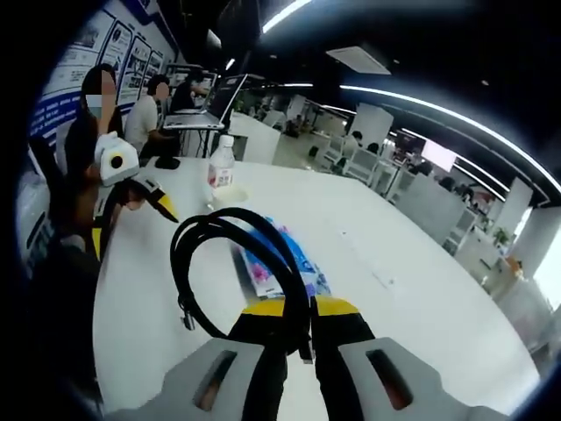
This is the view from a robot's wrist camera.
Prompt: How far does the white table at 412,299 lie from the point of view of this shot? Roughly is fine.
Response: about 36 centimeters

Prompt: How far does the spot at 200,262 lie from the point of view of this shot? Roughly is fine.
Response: about 29 centimeters

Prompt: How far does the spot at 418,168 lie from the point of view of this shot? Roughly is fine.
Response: about 236 centimeters

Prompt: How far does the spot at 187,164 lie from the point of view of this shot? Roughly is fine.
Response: about 59 centimeters

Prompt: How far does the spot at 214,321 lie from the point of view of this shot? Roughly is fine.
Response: about 21 centimeters

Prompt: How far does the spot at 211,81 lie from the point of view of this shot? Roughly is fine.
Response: about 344 centimeters

